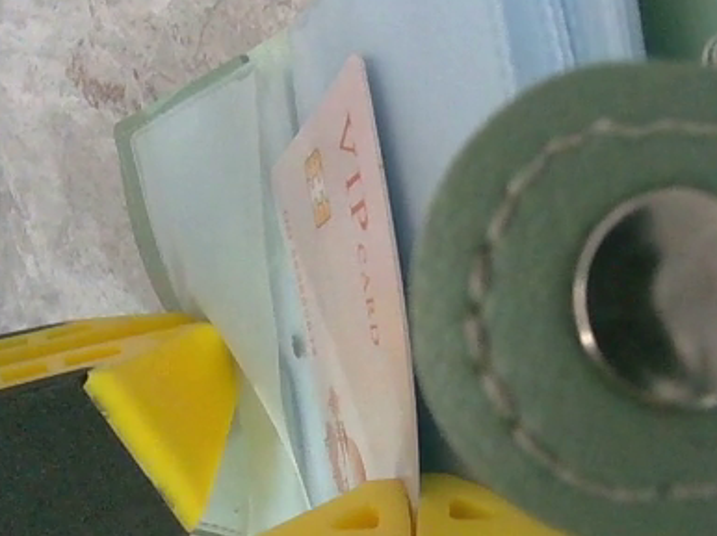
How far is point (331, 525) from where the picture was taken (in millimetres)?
80

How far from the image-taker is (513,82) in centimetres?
7.6

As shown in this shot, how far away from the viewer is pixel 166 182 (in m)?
0.195

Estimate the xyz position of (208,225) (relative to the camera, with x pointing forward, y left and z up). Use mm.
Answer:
(175, 35, 10)

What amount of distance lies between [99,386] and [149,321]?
0.133 ft

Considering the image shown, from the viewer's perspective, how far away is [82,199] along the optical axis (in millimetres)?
273

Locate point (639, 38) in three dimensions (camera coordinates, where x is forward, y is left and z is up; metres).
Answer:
(0.068, -0.027, 0.022)

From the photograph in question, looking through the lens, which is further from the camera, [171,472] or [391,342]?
[171,472]

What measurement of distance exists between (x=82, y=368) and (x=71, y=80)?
177 mm

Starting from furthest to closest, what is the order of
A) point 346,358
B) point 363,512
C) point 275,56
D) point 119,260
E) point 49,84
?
point 49,84 → point 119,260 → point 275,56 → point 346,358 → point 363,512

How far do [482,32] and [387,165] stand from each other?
27 millimetres

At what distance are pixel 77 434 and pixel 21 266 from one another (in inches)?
11.59

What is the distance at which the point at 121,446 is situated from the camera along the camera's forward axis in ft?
0.425

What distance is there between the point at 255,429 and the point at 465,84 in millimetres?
97

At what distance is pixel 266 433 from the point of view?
6.03 inches

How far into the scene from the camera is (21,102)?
0.353m

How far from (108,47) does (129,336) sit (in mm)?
117

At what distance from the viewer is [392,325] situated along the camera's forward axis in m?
0.098

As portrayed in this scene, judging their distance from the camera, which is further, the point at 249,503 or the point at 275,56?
the point at 249,503

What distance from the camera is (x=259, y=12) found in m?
0.147

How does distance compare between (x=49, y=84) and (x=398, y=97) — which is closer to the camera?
(x=398, y=97)

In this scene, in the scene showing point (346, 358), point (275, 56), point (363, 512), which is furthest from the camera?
point (275, 56)

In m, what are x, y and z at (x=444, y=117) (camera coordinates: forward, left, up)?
(0.089, -0.011, 0.019)
